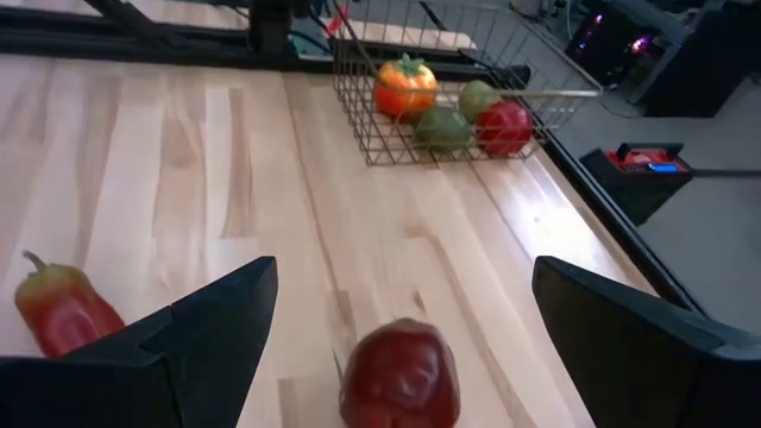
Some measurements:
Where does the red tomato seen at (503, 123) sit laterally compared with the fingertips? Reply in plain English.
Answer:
Should be 5.7 in right.
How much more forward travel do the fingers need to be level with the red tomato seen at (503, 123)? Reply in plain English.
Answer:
Something like 15.7 in.
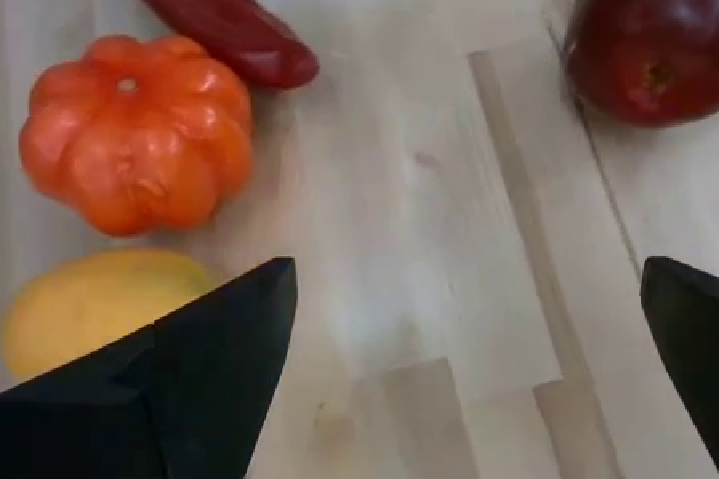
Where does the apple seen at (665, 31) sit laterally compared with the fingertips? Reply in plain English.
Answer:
Should be 2.8 in right.
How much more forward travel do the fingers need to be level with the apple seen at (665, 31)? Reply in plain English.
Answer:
Something like 3.8 in.
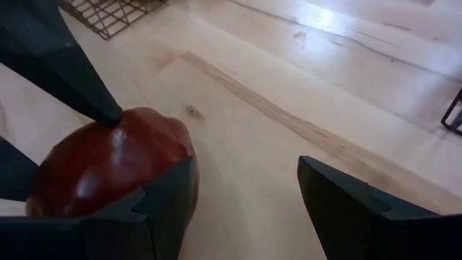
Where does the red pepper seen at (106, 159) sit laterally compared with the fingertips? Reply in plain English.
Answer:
Should be 2.5 in left.
